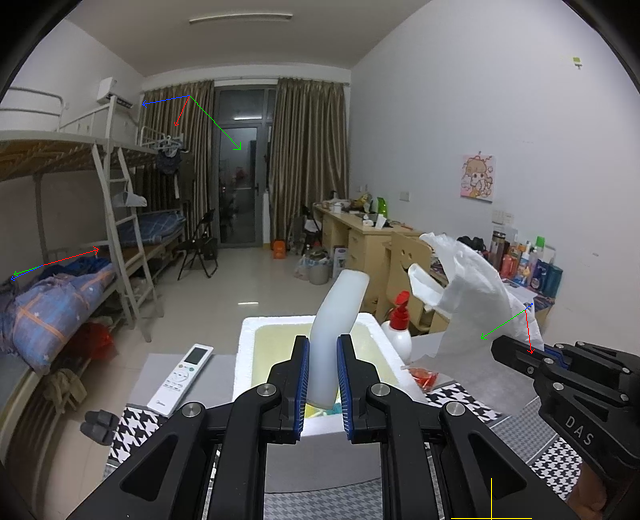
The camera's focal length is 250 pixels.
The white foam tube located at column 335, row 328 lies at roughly 0.13 metres from the camera.
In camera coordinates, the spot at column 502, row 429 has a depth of 0.28 metres.
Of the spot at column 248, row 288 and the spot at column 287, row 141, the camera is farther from the spot at column 287, row 141.
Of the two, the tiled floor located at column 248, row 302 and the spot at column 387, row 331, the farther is the tiled floor located at column 248, row 302.
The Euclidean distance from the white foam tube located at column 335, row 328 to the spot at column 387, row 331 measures 0.23 metres.
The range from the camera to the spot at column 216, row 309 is 2.03 metres.
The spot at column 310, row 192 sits 3.55 metres from the camera.
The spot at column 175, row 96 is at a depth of 2.44 metres.
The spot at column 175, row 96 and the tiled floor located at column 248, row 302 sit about 3.34 metres from each other.
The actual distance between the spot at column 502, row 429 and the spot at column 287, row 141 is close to 3.78 metres.
